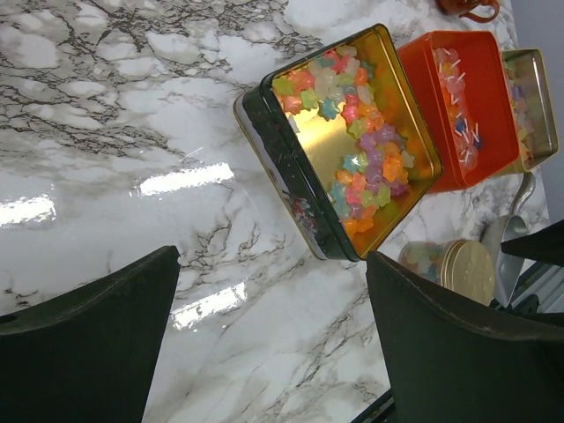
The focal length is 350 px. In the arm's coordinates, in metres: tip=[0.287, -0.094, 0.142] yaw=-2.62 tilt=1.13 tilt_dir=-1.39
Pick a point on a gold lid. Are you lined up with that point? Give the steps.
Gold lid: pixel (467, 270)
Spot straight below the gripper: (175, 261)
Gap right in the image ≈ 0.282 m
Gap up in the image ≈ -0.009 m
Image right, in the arm's axes = (cos(yaw), sin(yaw)) = (cos(-2.62), sin(-2.62)) = (-0.867, -0.498)
Image up, in the arm's axes = (-sin(yaw), cos(yaw)) = (0.498, -0.867)
Move = gap right × image right + gap up × image up = 0.282 × (-0.867, -0.498) + (-0.009) × (0.498, -0.867) = (-0.249, -0.133) m
Goal = tip + move = (0.287, -0.094) + (-0.249, -0.133) = (0.038, -0.227) m
Distance to move = √((-0.249)² + (-0.133)²) = 0.282 m
Lined up (within 0.02 m)? 0.282 ≥ 0.02, so no
